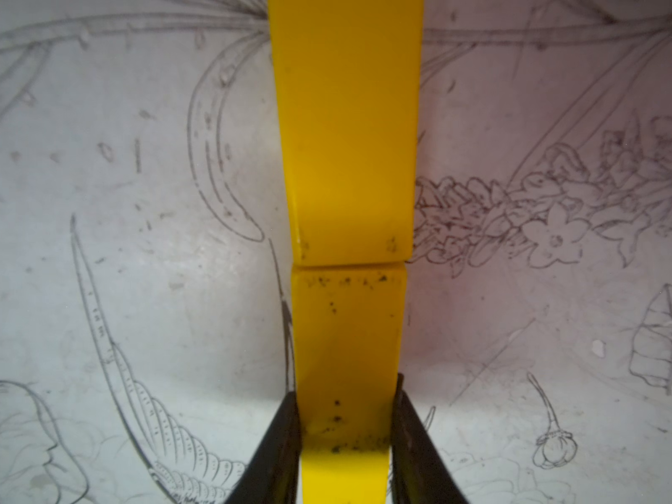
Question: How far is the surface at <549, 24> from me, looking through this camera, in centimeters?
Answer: ~6.7 cm

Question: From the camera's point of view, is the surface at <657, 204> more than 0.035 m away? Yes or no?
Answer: yes

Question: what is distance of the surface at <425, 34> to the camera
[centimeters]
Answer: ~6.7 cm

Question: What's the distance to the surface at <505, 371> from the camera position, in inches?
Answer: ~4.1 in

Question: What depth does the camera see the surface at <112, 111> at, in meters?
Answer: ~0.071 m

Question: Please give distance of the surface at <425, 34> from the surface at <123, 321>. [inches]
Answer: ~4.5 in

